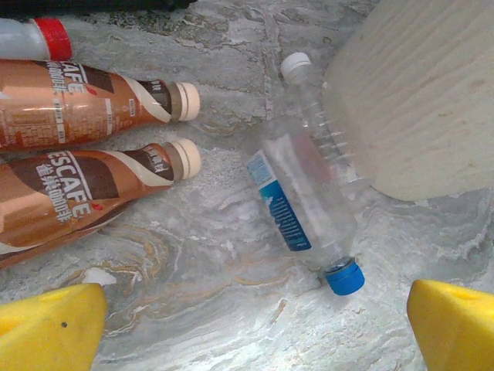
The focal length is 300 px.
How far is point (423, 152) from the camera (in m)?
0.264
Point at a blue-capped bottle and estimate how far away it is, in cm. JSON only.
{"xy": [294, 178], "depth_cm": 24.6}
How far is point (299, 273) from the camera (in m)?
0.281
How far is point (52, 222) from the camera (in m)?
0.170
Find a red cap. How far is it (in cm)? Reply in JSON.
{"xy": [52, 28], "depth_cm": 22.4}
